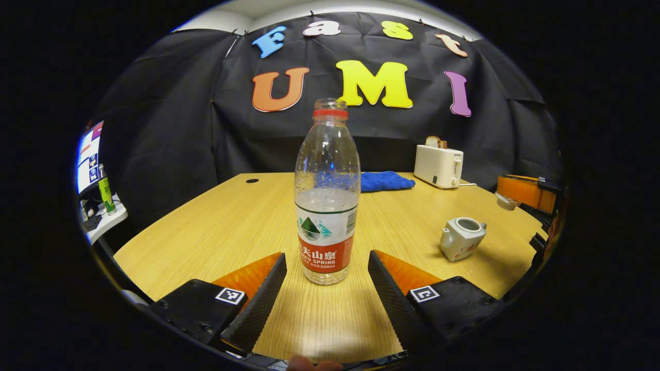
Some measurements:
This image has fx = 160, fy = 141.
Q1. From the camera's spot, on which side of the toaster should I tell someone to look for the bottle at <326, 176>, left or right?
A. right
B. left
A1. B. left

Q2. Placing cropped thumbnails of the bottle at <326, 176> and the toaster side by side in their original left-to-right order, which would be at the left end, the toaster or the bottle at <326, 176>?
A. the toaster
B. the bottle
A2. B. the bottle

